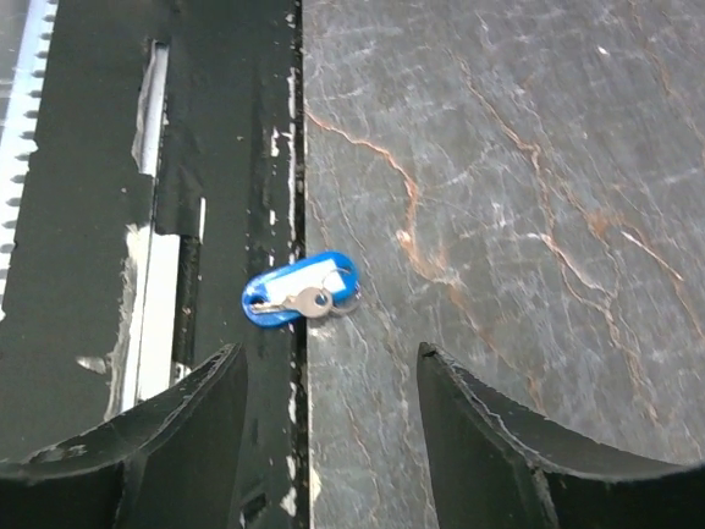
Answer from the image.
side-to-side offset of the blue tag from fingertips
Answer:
0.1 inches to the left
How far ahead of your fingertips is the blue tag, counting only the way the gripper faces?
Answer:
2.5 inches
